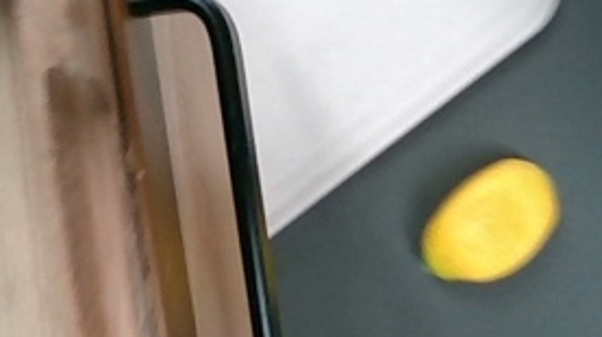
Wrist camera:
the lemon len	8.4 cm
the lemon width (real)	5.8 cm
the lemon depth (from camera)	46.9 cm
